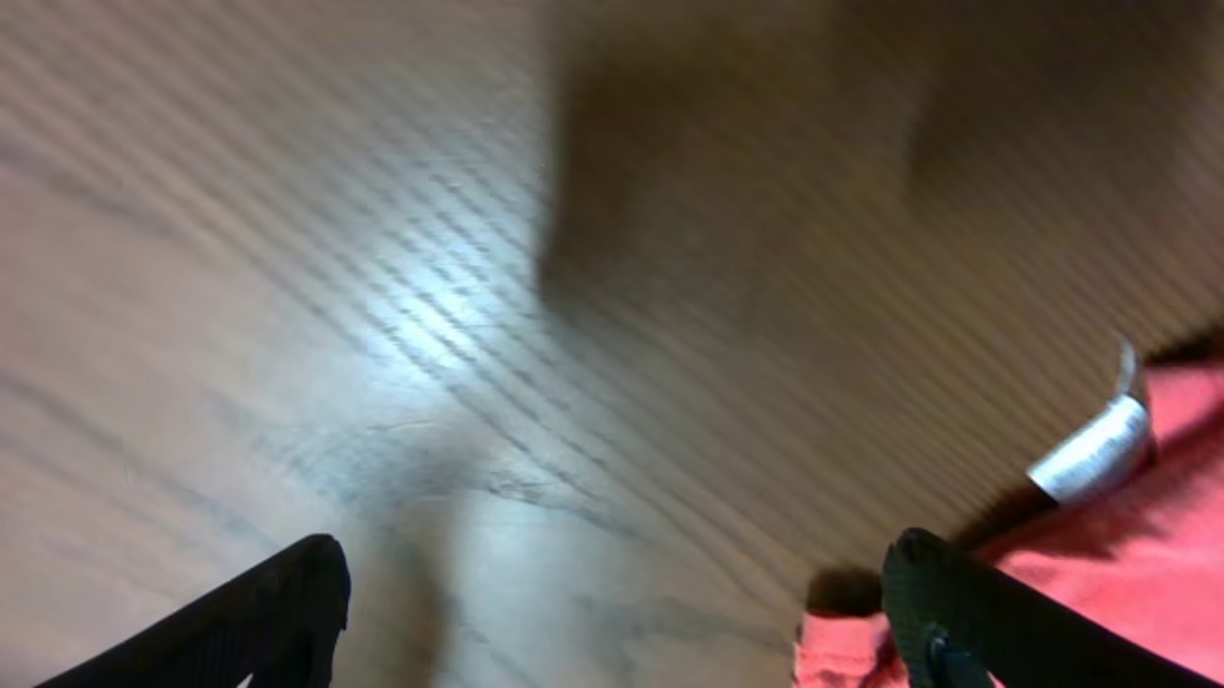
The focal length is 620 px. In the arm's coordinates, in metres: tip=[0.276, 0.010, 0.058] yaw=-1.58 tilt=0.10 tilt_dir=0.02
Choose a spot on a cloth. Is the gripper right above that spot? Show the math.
Cloth: at (1123, 555)
Spot straight below the gripper: (614, 382)
Gap right in the picture ≈ 0.127 m
Gap up in the picture ≈ -0.036 m
Picture right, in the arm's axes = (cos(yaw), sin(yaw)) = (cos(-1.58), sin(-1.58)) = (-0.009, -1.000)
Picture up, in the arm's axes = (-sin(yaw), cos(yaw)) = (1.000, -0.009)
Move = gap right × picture right + gap up × picture up = 0.127 × (-0.009, -1.000) + (-0.036) × (1.000, -0.009) = (-0.037, -0.127) m
Target = tip + move = (0.276, 0.010) + (-0.037, -0.127) = (0.239, -0.117) m
Length of the move = √((-0.037)² + (-0.127)²) = 0.132 m
Lined up (within 0.02 m)? 0.132 ≥ 0.02, so no
